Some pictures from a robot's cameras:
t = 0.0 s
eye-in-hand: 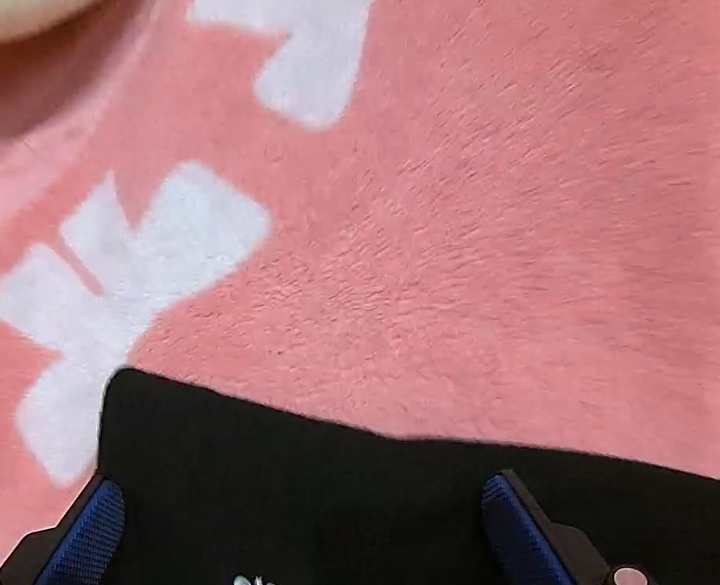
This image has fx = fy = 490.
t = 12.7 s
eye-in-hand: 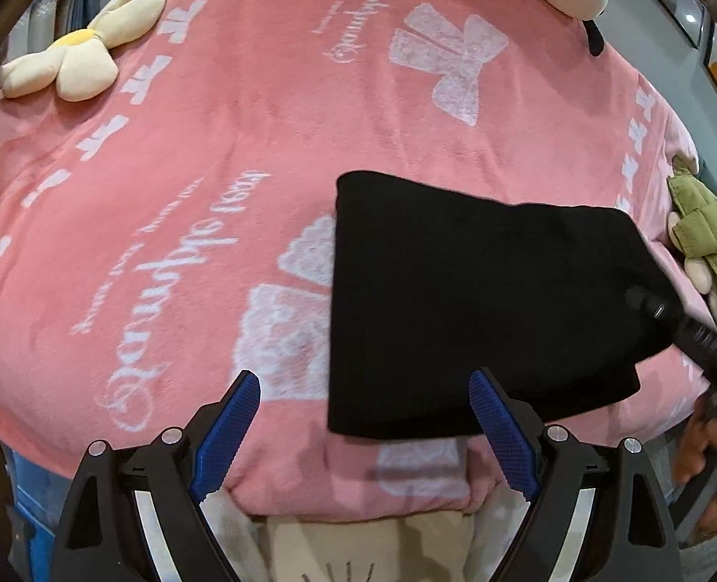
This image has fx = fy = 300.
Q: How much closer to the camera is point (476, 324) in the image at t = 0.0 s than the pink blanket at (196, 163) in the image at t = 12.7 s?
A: 14.0 cm.
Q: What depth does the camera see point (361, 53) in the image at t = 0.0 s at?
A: 17.3 cm.
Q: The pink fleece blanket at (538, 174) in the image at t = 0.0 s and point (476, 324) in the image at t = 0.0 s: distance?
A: 5.7 cm.
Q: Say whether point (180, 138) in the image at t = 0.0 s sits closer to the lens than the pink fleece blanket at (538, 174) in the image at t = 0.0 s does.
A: No.
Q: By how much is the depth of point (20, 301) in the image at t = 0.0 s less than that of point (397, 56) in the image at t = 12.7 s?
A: 24.9 cm.
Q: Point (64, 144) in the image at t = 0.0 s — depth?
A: 18.3 cm.
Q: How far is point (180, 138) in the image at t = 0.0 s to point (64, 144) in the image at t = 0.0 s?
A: 5.9 cm.
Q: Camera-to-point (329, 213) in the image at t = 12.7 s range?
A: 28.5 cm.
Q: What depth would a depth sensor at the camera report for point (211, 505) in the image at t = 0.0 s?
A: 11.7 cm.
